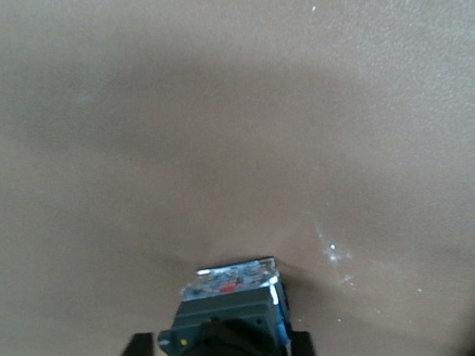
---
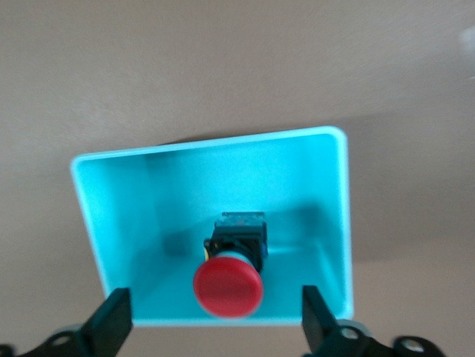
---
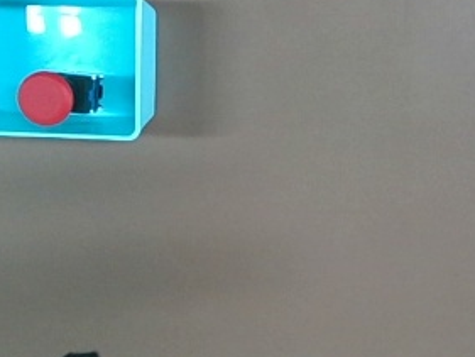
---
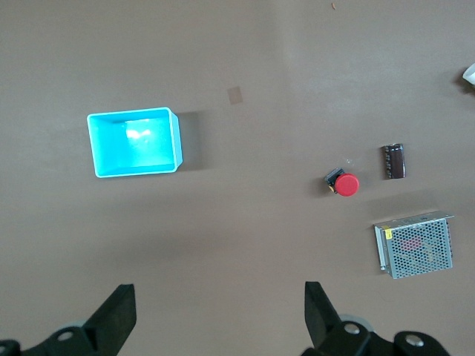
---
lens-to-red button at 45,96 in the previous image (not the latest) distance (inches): 18.9
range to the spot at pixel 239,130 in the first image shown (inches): 6.1
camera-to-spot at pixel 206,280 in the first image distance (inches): 6.4
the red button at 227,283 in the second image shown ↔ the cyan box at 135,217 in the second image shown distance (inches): 3.3
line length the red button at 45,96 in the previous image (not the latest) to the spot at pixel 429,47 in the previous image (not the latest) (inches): 11.7
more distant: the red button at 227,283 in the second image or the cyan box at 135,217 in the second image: cyan box
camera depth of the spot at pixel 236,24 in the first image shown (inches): 5.7
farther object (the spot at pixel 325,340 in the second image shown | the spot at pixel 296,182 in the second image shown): spot at pixel 296,182 in the second image shown
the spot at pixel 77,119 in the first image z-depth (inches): 6.4
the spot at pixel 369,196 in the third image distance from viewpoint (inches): 21.6
